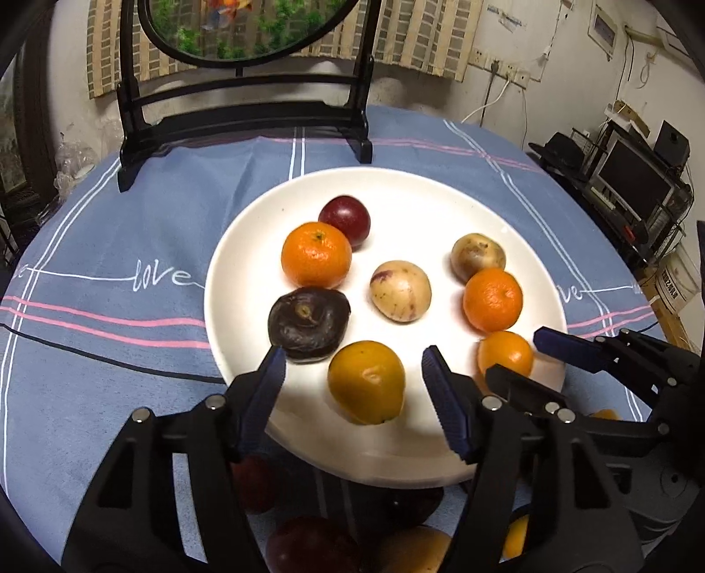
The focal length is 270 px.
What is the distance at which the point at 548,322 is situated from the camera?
166mm

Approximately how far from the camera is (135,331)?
0.141 meters

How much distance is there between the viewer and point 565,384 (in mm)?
155

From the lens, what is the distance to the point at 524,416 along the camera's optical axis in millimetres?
65

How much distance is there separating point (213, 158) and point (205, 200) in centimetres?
10.4

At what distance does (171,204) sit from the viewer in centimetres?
22.4

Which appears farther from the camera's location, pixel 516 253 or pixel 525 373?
pixel 516 253

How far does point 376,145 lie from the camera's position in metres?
0.365

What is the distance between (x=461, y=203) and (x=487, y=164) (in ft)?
0.674

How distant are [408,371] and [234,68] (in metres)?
0.393

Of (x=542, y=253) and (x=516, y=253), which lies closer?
(x=516, y=253)

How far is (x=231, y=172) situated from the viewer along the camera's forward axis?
270 millimetres

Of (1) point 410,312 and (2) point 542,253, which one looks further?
(2) point 542,253

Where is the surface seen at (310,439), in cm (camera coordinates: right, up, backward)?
(-1.9, -7.3, -10.8)

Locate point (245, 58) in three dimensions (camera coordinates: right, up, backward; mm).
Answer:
(-139, 286, -243)

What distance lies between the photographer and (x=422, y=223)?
0.786ft

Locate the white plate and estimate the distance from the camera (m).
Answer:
[247, 247], 0.177 m

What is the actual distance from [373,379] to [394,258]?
117 millimetres
